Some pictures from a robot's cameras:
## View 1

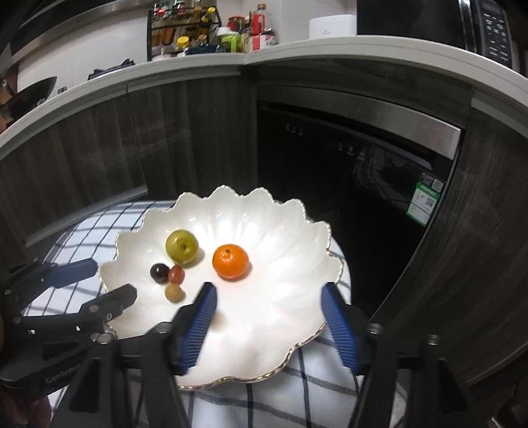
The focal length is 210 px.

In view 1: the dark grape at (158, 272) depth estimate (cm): 25
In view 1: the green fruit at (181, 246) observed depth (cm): 27
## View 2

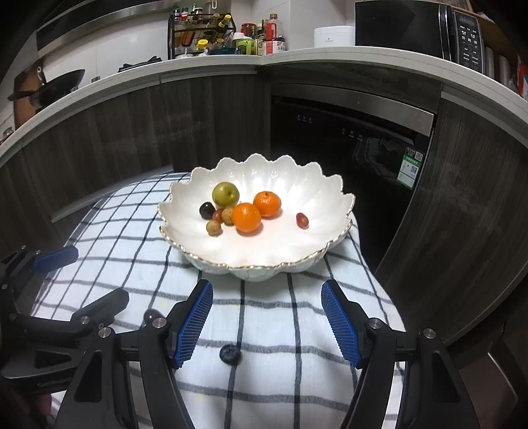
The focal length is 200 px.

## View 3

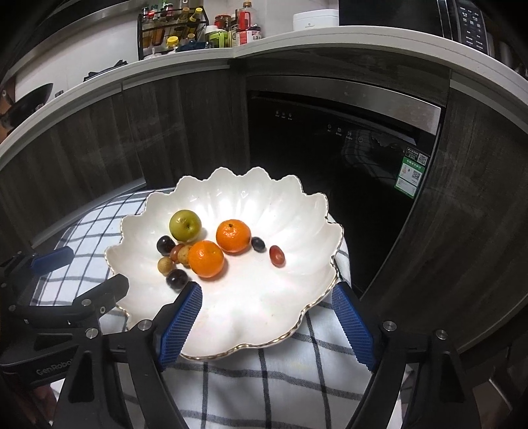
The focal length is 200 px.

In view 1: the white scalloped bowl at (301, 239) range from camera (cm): 27
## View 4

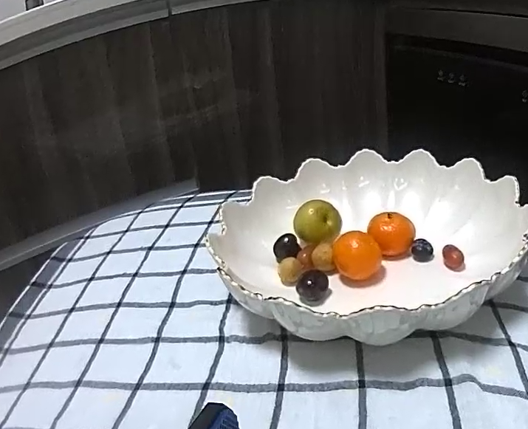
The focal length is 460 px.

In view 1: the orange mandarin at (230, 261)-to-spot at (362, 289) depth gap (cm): 22
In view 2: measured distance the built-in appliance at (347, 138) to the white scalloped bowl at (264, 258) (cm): 40
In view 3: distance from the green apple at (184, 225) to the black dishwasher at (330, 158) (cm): 35
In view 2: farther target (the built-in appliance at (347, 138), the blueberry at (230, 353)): built-in appliance
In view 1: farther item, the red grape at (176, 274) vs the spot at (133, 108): spot at (133, 108)
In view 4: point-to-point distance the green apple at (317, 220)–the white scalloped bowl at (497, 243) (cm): 17
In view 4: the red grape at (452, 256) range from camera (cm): 38
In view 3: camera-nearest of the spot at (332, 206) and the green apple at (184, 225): green apple at (184, 225)
